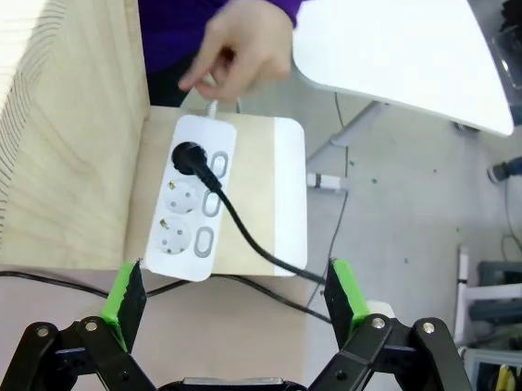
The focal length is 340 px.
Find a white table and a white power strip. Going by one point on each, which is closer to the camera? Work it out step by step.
White table: at (392, 30), depth ≈ 61.4 cm
White power strip: at (193, 226), depth ≈ 32.6 cm
Comparison: 32.6 < 61.4
Answer: white power strip
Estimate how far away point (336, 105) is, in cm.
162.4
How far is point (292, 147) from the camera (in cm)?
42.0
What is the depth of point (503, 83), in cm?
194.1
